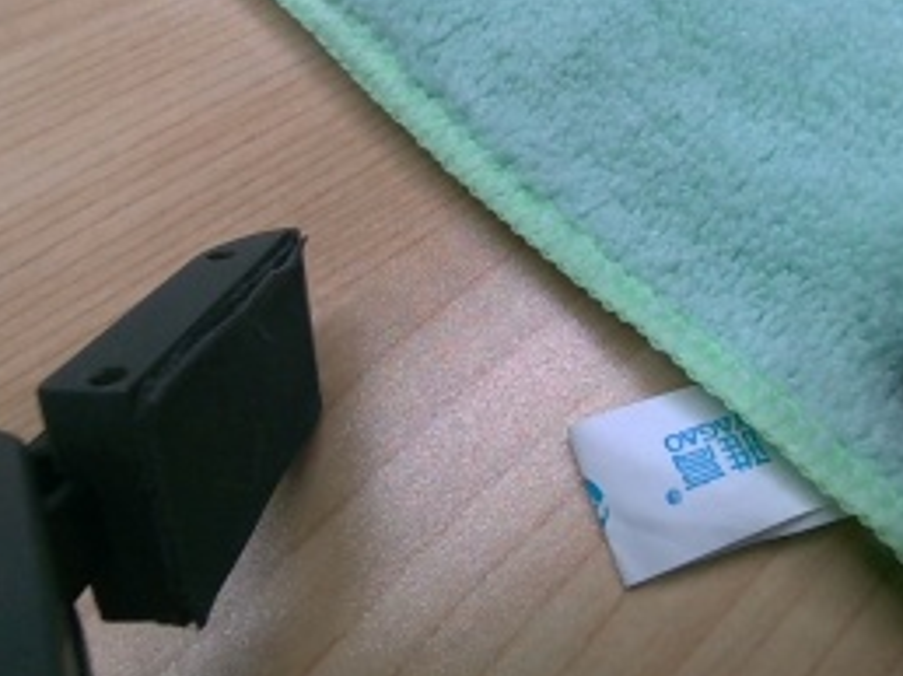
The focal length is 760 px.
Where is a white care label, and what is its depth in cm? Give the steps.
Location: (698, 492)
Edge pixels: (679, 393), (728, 546)
Size in pixels = √((728 − 679)² + (546 − 393)²) = 161 px
Physical size ≈ 2.0 cm
Depth = focal length × physical size / size in pixels = 760 × 2.0 / 161 = 9.4 cm
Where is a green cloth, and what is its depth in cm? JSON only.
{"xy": [750, 71], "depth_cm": 11.3}
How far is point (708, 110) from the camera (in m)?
0.108
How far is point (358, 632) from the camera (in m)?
0.088
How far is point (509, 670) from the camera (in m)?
0.087
